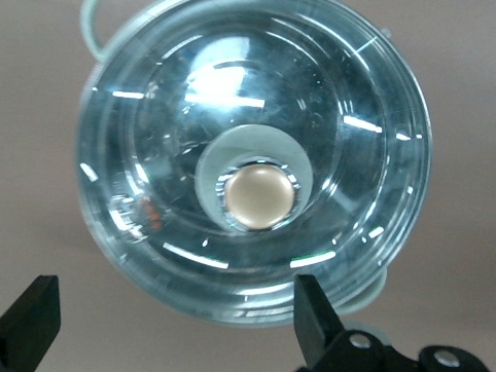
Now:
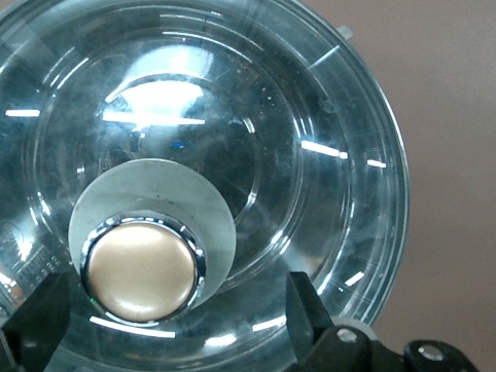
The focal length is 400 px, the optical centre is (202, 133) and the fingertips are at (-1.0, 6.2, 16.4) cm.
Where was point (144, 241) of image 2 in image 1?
[262, 176]
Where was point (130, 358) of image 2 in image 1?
[230, 272]
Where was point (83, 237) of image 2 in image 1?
[213, 177]
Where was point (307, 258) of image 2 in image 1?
[350, 201]
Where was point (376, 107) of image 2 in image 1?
[410, 91]
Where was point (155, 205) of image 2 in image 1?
[263, 154]
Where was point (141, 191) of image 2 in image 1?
[250, 146]
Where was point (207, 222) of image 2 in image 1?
[294, 168]
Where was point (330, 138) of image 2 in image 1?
[368, 115]
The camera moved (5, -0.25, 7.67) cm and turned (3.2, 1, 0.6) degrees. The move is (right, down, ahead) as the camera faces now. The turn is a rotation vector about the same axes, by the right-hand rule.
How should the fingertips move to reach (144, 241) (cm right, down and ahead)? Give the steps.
Match in image 1: (262, 176)
Lens distortion: small
Without the rotation = (262, 176) rotated by (-3.2, -1, -0.6) degrees = (256, 198)
Shift in x = 256 − 144 = 112 px
Pixels from centre = 256 − 202 = 54 px
Depth = (focal length × move right − pixels from centre × move ahead) ÷ shift = (400 × 5 − 54 × 7.67) ÷ 112 = (2000 − 414.18) ÷ 112 = 1585.82 ÷ 112 = 14.2 cm
Right of the camera = (x − centre x) × depth ÷ focal length = (144 − 202) × 14.2 ÷ 400 = -2.1 cm
Down from the camera = (y − centre y) × depth ÷ focal length = (241 − 133) × 14.2 ÷ 400 = 3.8 cm
Offset = (right, down, depth) − fingertips = (-2.1, 3.8, 14.2) − (-1.0, 6.2, 16.4) = (-1.1, -2.4, -2.2) cm
Is that point where the fingertips would close? no
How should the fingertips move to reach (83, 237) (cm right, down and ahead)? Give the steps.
Match in image 1: (213, 177)
Lens distortion: small
Without the rotation = (213, 177) rotated by (-3.2, -1, -0.6) degrees = (207, 200)
Shift in x = 207 − 83 = 124 px
Pixels from centre = 207 − 202 = 5 px
Depth = (focal length × move right − pixels from centre × move ahead) ÷ shift = (400 × 5 − 5 × 7.67) ÷ 124 = (2000 − 38.35) ÷ 124 = 1961.65 ÷ 124 = 15.8 cm
Right of the camera = (x − centre x) × depth ÷ focal length = (83 − 202) × 15.8 ÷ 400 = -4.7 cm
Down from the camera = (y − centre y) × depth ÷ focal length = (237 − 133) × 15.8 ÷ 400 = 4.1 cm
Offset = (right, down, depth) − fingertips = (-4.7, 4.1, 15.8) − (-1.0, 6.2, 16.4) = (-3.7, -2.1, -0.6) cm
Is that point where the fingertips would close? no
